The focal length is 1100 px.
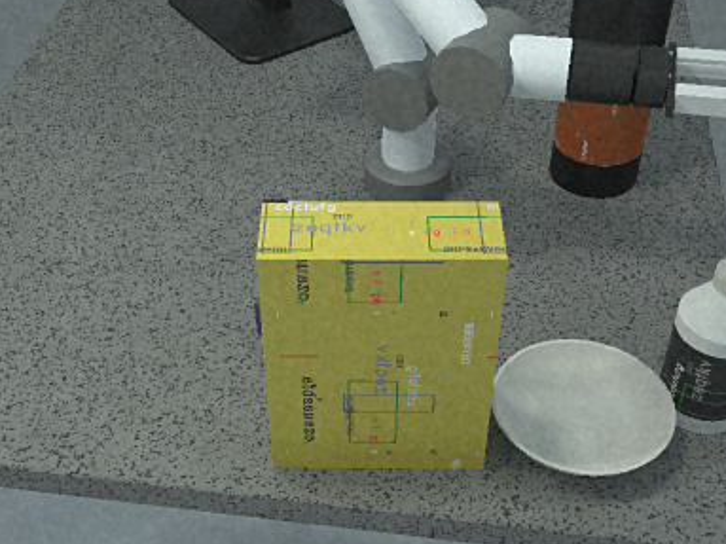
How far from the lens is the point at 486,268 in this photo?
714mm

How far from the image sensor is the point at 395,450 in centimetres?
83.4

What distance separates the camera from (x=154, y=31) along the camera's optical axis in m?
1.37

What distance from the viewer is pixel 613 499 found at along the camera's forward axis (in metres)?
0.83

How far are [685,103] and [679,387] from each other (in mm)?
221

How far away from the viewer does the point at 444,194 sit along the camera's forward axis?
1.10 m

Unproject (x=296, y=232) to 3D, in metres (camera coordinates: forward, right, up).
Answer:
(0.729, -0.044, 0.026)

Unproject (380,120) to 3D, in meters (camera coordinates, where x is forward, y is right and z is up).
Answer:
(1.043, 0.016, 0.144)

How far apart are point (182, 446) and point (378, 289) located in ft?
0.79

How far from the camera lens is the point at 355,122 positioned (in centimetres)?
121.2

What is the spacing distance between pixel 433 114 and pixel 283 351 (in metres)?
0.38

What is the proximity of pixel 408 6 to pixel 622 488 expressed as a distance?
421 millimetres

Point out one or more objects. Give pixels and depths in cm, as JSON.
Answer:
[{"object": "bottle", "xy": [717, 347], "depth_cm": 81.9}, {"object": "box", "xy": [380, 332], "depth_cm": 75.2}, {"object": "bowl", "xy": [582, 408], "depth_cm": 89.2}]

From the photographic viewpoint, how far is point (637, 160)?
3.604 ft

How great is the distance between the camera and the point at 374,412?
0.81 metres
